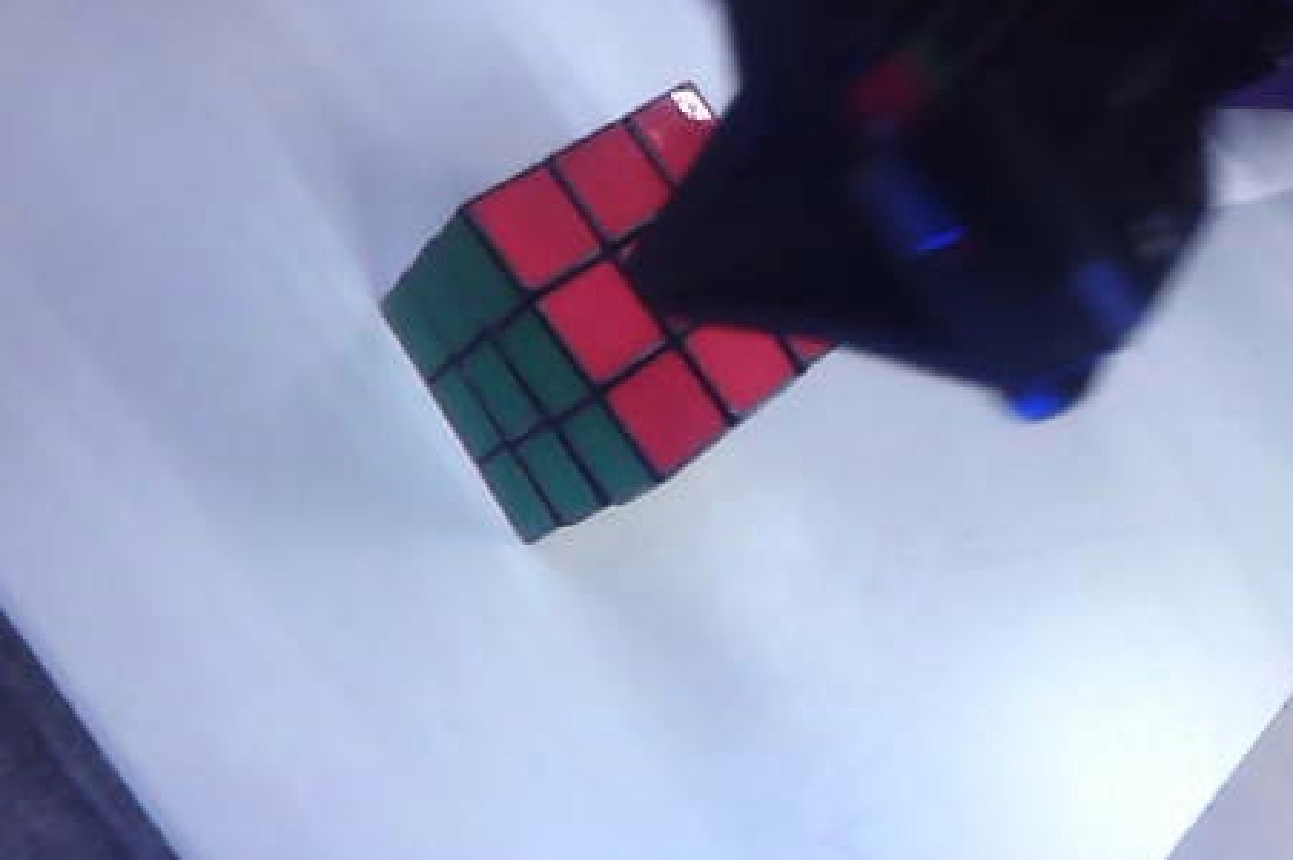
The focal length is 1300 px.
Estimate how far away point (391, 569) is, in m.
0.249
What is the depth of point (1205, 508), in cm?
37.1
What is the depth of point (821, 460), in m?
0.308
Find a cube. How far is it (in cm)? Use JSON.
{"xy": [580, 397], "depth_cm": 22.1}
